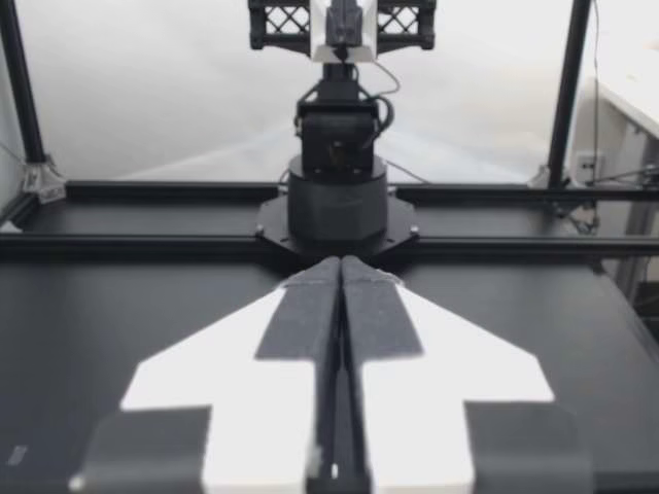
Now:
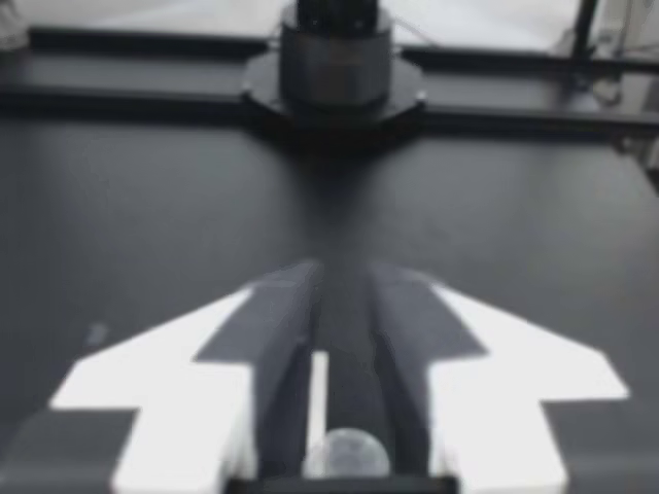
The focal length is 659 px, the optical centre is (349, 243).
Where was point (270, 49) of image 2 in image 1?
[280, 193]
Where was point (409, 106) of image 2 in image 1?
[404, 238]
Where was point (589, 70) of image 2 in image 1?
[565, 199]
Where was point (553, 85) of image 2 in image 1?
[534, 214]
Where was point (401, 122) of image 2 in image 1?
[398, 253]
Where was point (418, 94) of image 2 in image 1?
[412, 227]
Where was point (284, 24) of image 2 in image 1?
[291, 172]
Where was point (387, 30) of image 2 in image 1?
[383, 174]
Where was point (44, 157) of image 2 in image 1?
[81, 297]
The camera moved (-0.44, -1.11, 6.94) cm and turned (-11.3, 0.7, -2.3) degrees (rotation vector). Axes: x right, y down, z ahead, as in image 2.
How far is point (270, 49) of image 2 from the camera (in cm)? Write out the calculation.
Match in image 1: (280, 193)
Lens distortion: small
Without the rotation = (280, 193) rotated by (11.3, -0.7, 2.3) degrees = (274, 55)
Parallax in y = 55 − 49 = 6 px, too small to triangulate
Depth ≈ 84.0 cm
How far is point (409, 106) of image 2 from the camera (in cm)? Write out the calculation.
Match in image 1: (404, 238)
Lens distortion: small
Without the rotation = (404, 238) rotated by (11.3, -0.7, 2.3) degrees = (400, 108)
Parallax in x = 400 − 409 = -9 px, too small to triangulate
Depth ≈ 69.4 cm
